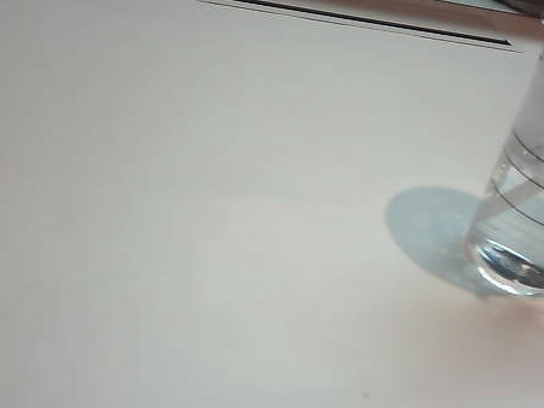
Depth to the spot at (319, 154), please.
It's about 39.4 cm away.
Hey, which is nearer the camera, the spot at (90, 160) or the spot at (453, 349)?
Should be the spot at (453, 349).
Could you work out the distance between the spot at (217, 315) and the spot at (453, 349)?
approx 12.0 cm
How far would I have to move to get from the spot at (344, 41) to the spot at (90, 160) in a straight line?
About 33.4 cm, straight-line.
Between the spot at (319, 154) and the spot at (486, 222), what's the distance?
Straight line: 13.9 cm.
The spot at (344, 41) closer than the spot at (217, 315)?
nope
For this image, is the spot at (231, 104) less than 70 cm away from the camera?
yep
